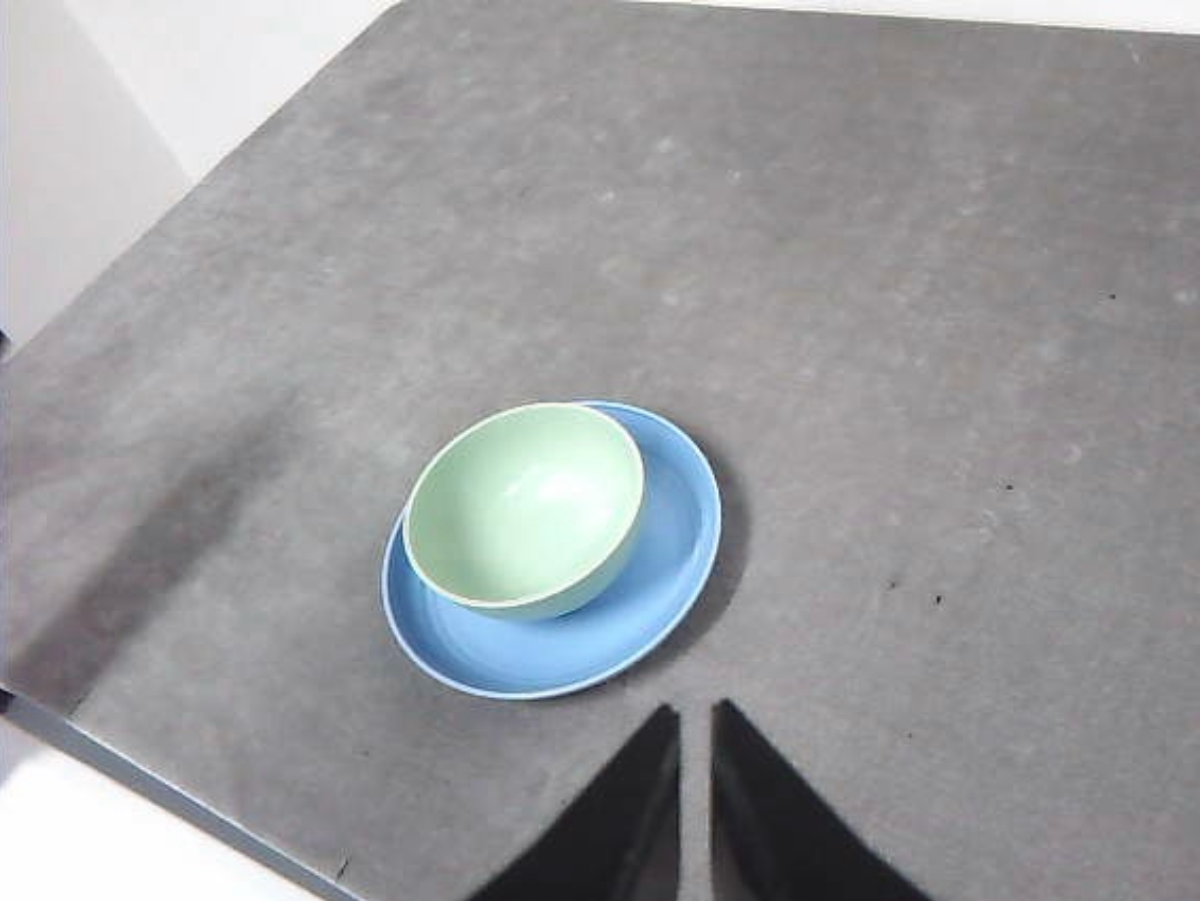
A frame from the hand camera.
Would you mind estimating how wide the bowl is? 13.0 cm
What depth does the camera see the blue plate at? 52.7 cm
Please give distance of the blue plate @ (497,658) from the bowl @ (526,507). 9.3 cm
